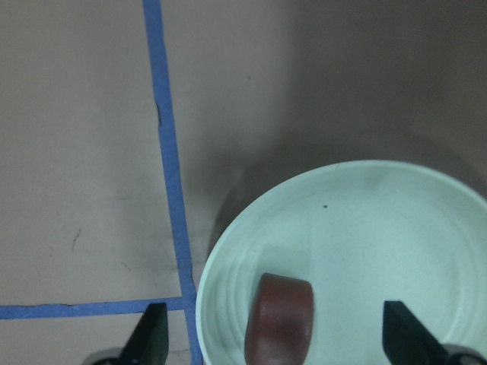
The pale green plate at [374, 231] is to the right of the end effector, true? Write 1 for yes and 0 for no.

1

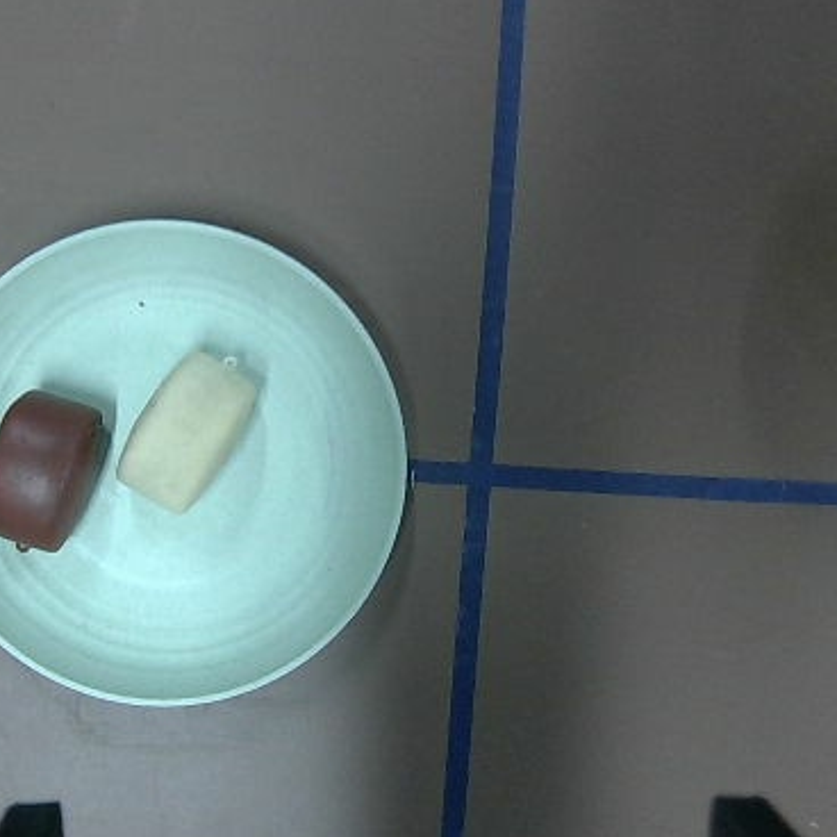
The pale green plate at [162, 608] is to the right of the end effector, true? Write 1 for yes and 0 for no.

0

